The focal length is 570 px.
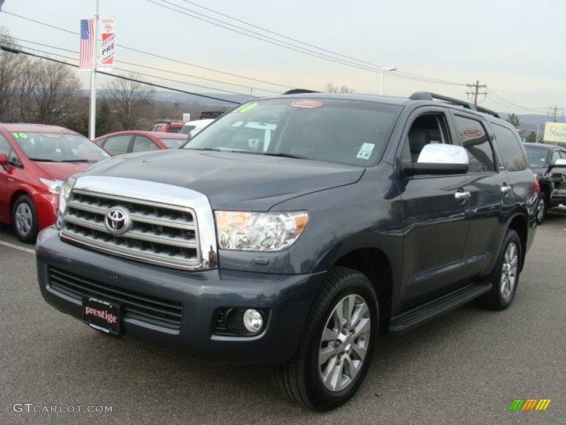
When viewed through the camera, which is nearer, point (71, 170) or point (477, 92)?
point (71, 170)

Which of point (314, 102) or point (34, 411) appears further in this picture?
point (314, 102)

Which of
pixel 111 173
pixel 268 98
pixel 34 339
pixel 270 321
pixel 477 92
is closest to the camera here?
pixel 270 321

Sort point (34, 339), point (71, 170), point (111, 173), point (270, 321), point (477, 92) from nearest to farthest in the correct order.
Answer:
point (270, 321) → point (111, 173) → point (34, 339) → point (71, 170) → point (477, 92)

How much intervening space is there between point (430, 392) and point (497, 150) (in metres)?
2.67

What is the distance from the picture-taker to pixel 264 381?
3.55m

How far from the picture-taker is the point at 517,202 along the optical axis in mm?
5383

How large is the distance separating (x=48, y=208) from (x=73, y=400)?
171 inches

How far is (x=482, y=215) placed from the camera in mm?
4652

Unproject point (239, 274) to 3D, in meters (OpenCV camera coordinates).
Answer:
(-0.21, 0.30, 2.78)

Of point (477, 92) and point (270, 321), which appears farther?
point (477, 92)

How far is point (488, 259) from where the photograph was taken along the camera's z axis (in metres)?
4.98

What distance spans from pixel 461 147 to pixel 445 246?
733 mm

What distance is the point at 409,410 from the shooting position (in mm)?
3303

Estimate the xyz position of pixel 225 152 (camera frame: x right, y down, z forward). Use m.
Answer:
(-0.41, -0.42, 4.02)

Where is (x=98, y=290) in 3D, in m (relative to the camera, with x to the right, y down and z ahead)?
(-1.00, 0.42, 3.09)

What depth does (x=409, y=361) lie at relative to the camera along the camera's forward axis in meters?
4.07

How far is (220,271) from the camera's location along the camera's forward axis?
2.79 metres

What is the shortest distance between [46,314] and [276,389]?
7.18 feet

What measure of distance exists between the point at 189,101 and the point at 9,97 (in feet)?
135

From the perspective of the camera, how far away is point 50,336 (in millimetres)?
4074

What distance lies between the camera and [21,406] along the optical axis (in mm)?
3074

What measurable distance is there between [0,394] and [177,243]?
1388 mm
